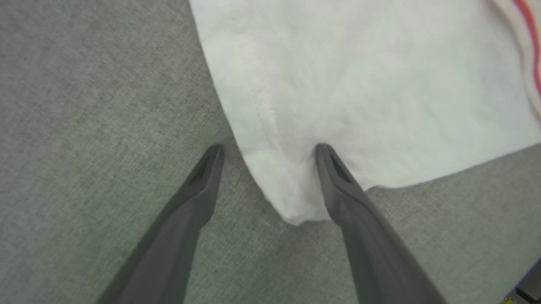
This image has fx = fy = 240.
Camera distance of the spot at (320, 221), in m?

around 0.100 metres

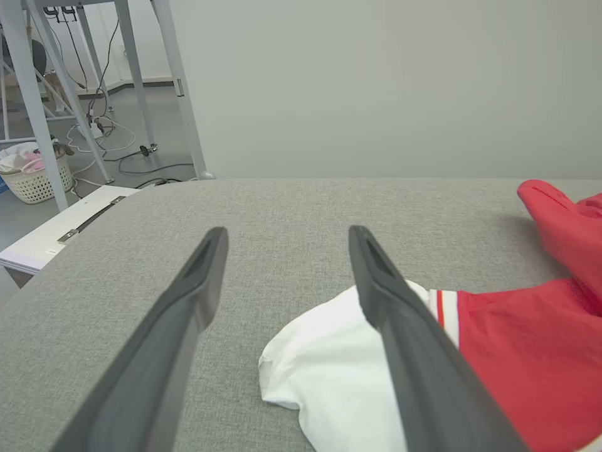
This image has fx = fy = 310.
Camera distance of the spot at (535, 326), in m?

around 0.199 metres

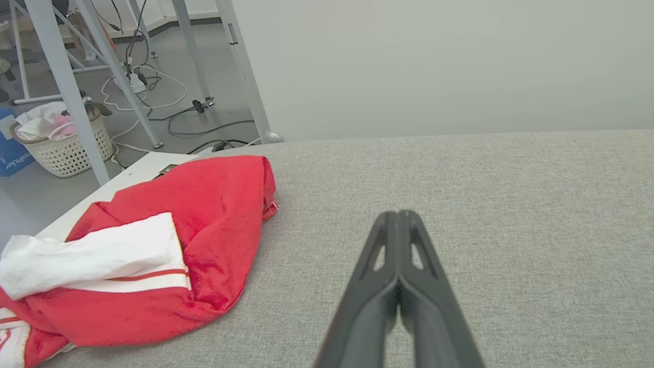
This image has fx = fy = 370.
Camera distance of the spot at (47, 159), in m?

around 1.287 metres

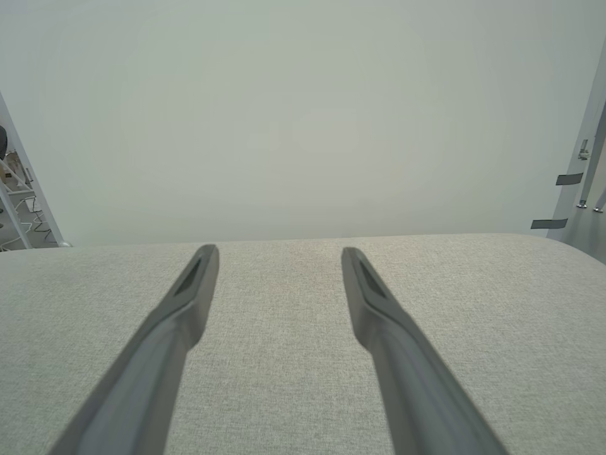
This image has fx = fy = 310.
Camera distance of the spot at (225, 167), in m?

around 0.658 metres

